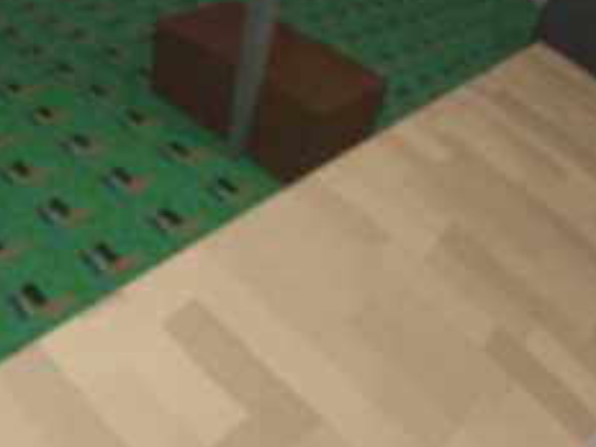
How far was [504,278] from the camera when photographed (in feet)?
0.936

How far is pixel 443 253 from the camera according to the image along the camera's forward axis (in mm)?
286

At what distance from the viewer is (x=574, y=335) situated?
0.271m

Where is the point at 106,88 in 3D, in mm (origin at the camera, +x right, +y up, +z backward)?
(-595, 448, -1674)

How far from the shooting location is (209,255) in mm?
245

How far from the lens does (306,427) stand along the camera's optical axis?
197 millimetres

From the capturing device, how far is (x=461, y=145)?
37.0 cm

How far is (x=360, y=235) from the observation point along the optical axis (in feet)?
0.916

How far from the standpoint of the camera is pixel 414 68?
7.473 feet

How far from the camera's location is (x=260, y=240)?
0.851 ft

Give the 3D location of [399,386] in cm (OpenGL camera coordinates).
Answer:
(4.4, -6.5, -22.1)
